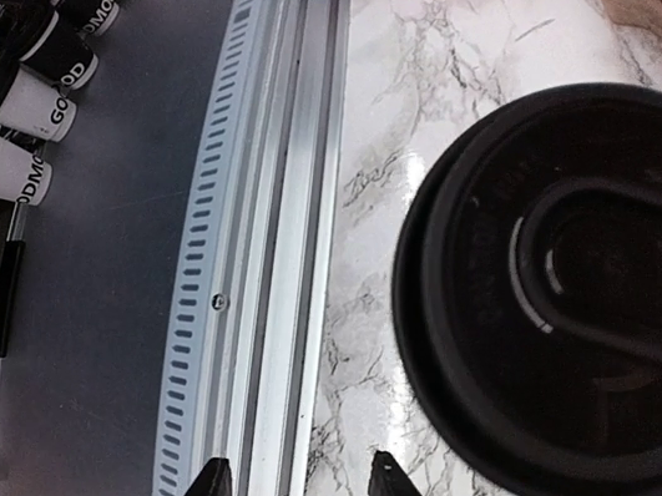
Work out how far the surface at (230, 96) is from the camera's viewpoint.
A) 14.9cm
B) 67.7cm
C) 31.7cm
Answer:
C
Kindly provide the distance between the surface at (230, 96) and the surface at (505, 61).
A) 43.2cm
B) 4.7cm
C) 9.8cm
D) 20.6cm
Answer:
D
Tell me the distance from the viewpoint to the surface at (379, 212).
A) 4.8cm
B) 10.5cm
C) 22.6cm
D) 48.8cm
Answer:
C
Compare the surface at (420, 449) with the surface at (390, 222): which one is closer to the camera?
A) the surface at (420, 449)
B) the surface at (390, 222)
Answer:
A
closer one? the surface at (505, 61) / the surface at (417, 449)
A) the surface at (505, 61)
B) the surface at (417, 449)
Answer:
B
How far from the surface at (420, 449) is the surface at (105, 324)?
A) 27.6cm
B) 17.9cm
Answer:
A
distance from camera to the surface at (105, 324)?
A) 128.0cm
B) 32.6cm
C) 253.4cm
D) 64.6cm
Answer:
B
